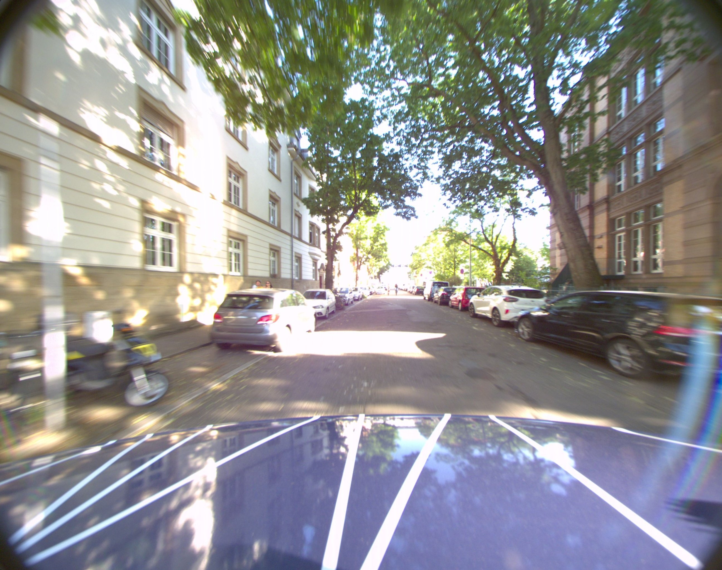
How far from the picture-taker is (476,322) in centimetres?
1078

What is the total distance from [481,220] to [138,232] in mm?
25918

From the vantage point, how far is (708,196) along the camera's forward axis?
9.73 meters

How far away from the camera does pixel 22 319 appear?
478 cm

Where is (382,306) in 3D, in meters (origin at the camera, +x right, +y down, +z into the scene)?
(1.45, 1.31, 18.24)

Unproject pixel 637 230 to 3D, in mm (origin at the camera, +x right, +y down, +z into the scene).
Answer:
(16619, -3438, 15297)

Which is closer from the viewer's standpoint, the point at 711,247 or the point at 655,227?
the point at 711,247

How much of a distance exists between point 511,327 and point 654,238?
10.4 m

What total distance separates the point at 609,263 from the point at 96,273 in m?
23.8

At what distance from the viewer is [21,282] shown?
4.78 m

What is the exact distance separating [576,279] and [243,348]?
1339 centimetres

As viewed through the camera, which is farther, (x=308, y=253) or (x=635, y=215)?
(x=308, y=253)

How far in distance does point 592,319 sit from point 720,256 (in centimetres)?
1007

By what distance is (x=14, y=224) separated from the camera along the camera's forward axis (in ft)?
15.5

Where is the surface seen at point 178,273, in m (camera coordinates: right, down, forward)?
(-6.11, -0.47, 8.44)

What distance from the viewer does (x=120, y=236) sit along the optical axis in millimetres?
6591

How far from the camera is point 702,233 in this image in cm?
997

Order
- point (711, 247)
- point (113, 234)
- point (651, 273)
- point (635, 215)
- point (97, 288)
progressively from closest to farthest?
point (97, 288) < point (113, 234) < point (711, 247) < point (651, 273) < point (635, 215)

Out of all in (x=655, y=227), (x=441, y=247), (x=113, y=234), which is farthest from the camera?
(x=441, y=247)

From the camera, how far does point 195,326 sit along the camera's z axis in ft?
29.6

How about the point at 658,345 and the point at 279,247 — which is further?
the point at 279,247

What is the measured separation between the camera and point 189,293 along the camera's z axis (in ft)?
28.8

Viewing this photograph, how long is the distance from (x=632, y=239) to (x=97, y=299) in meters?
23.2
